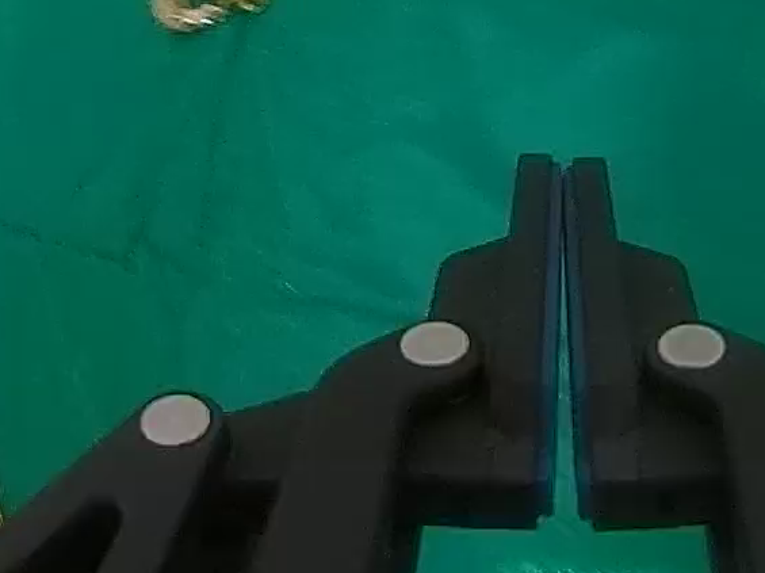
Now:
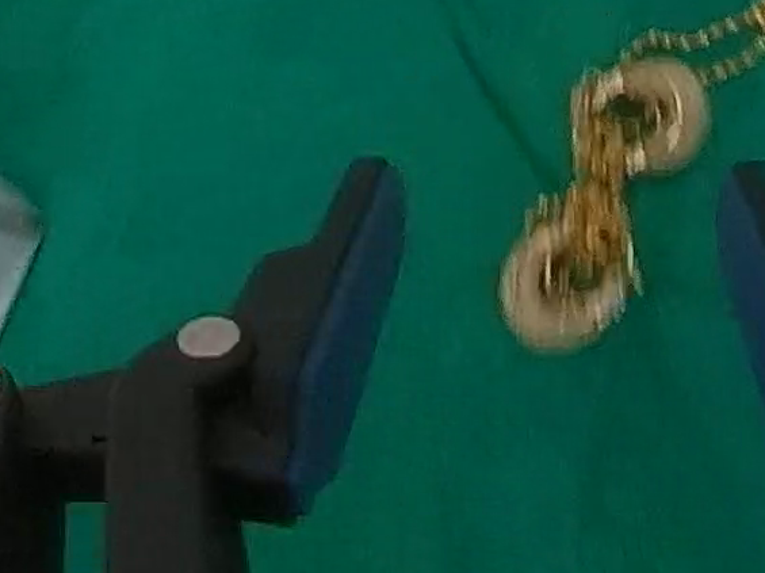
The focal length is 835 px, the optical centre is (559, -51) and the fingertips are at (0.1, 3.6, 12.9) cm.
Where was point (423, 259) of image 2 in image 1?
[133, 13]
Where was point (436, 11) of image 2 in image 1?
out of view
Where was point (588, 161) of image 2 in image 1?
out of view
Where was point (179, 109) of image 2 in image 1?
out of view
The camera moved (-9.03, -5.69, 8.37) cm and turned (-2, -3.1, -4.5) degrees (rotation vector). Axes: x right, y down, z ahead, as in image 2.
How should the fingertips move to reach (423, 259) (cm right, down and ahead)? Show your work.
Same point in image 1: (133, 13)
Lens distortion: significant, but it mostly cancels in the depth
Without the rotation = (133, 13) rotated by (2, 3.1, 4.5) degrees = (187, -48)
Parallax in y = -48 - 259 = -307 px
Pixels from centre = -48 - (-51) = 3 px
Depth = (focal length × move down - pixels from centre × move ahead) / parallax = (835 × (-5.69) - 3 × 8.37) / (-307) = (-4751.15 - 25.11) / (-307) = -4776.26 / (-307) = 15.6 cm
Right of the camera ≈ -2.7 cm
Down from the camera ≈ 6.1 cm
From the fingertips = (right, down, depth) - fingertips = (-2.7, 6.1, 15.6) - (0.1, 3.6, 12.9) = (-2.8, 2.5, 2.7) cm
Between the fingers? no
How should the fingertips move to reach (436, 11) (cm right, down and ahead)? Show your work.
Same point in image 1: out of view, so can't triangulate
Depth by eye ≈ 18.1 cm
Right of the camera = (x - centre x) × depth / focal length = (436 - 559) × 18.1 / 835 = -2.7 cm
Down from the camera = (y - centre y) × depth / focal length = (11 - (-51)) × 18.1 / 835 = 1.3 cm
From the fingertips = (right, down, depth) - fingertips = (-2.7, 1.3, 18.1) - (0.1, 3.6, 12.9) = (-2.8, -2.3, 5.2) cm
Between the fingers? no
